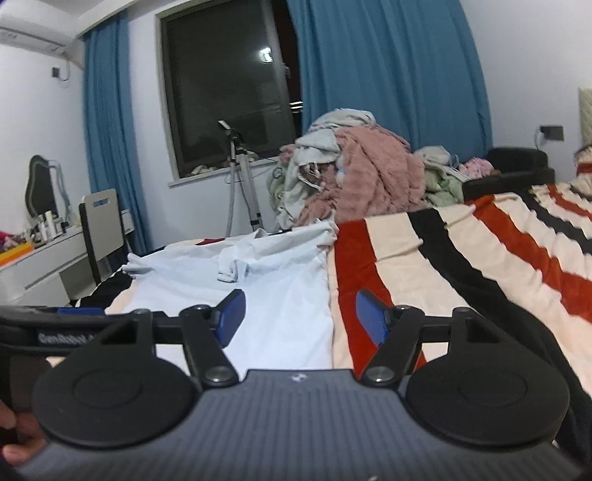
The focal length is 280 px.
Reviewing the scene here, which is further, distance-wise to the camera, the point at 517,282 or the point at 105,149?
the point at 105,149

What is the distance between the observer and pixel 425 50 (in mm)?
1472

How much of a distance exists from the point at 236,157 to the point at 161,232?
914 mm

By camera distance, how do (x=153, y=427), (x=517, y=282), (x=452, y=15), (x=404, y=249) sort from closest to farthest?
(x=153, y=427)
(x=517, y=282)
(x=404, y=249)
(x=452, y=15)

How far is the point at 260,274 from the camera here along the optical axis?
54.1cm

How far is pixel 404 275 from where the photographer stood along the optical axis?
477 millimetres

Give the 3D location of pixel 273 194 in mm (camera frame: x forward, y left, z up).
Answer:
(1590, 158, 207)

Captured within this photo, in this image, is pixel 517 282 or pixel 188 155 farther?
pixel 188 155

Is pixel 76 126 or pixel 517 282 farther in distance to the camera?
pixel 76 126

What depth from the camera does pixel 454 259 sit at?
49.0cm

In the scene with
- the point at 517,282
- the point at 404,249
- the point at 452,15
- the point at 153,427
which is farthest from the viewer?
the point at 452,15

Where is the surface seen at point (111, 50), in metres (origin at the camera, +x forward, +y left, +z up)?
(1.414, 1.485, 1.401)

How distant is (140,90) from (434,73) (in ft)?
6.981

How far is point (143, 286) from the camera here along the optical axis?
530mm

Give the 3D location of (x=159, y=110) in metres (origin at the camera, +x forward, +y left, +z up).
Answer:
(1.683, 1.033, 0.865)

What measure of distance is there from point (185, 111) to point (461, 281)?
2009 mm

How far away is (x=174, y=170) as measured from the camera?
181.3cm

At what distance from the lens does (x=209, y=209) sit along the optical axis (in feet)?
6.071

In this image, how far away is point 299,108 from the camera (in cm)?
179.9

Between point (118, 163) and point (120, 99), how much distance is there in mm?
499

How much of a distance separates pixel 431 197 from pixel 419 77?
92.1 cm

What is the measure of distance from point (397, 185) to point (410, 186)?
0.258 feet

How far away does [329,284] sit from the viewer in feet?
1.611
